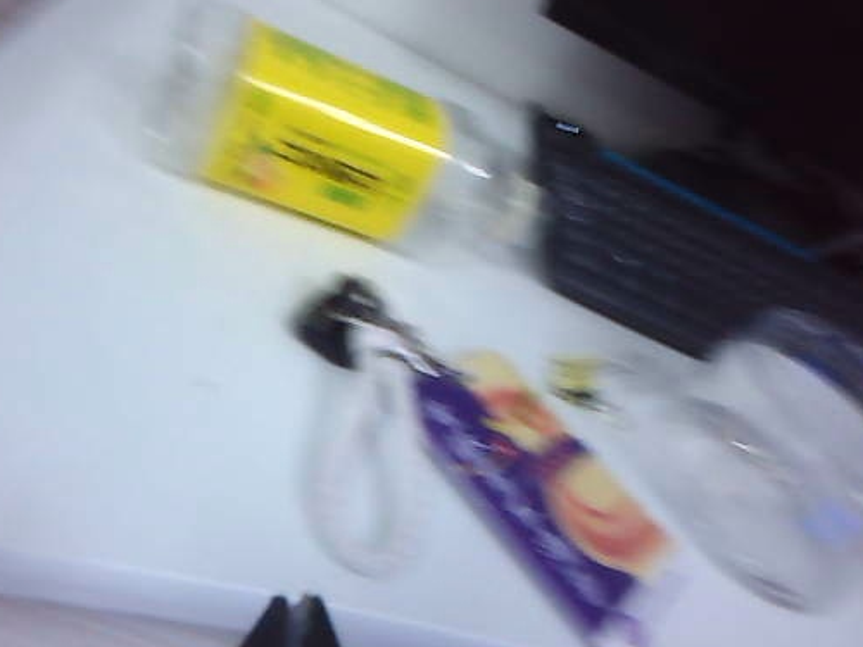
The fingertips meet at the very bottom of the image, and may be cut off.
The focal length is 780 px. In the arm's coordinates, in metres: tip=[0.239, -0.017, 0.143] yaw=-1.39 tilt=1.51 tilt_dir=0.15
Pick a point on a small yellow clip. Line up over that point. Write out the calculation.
Small yellow clip: at (582, 383)
Spot straight below the gripper: below the picture
Error right in the picture ≈ 0.143 m
Error up in the picture ≈ 0.204 m
Picture right, in the arm's axes = (cos(yaw), sin(yaw)) = (cos(-1.39), sin(-1.39)) = (0.180, -0.984)
Picture up, in the arm's axes = (-sin(yaw), cos(yaw)) = (0.984, 0.180)
Move = error right · picture right + error up · picture up = 0.143 · (0.180, -0.984) + 0.204 · (0.984, 0.180) = (0.226, -0.104) m
Goal = tip + move = (0.239, -0.017) + (0.226, -0.104) = (0.465, -0.121) m
Length of the move = √(0.226² + (-0.104)²) = 0.249 m
Lined up before moving (within 0.02 m)? 0.249 ≥ 0.02, so no
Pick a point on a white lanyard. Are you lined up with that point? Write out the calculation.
White lanyard: at (359, 475)
Spot straight below the gripper: below the picture
Error right in the picture ≈ 0.043 m
Error up in the picture ≈ 0.109 m
Picture right, in the arm's axes = (cos(yaw), sin(yaw)) = (cos(-1.39), sin(-1.39)) = (0.180, -0.984)
Picture up, in the arm's axes = (-sin(yaw), cos(yaw)) = (0.984, 0.180)
Move = error right · picture right + error up · picture up = 0.043 · (0.180, -0.984) + 0.109 · (0.984, 0.180) = (0.115, -0.023) m
Goal = tip + move = (0.239, -0.017) + (0.115, -0.023) = (0.354, -0.040) m
Length of the move = √(0.115² + (-0.023)²) = 0.117 m
Lined up (within 0.02 m)? 0.117 ≥ 0.02, so no
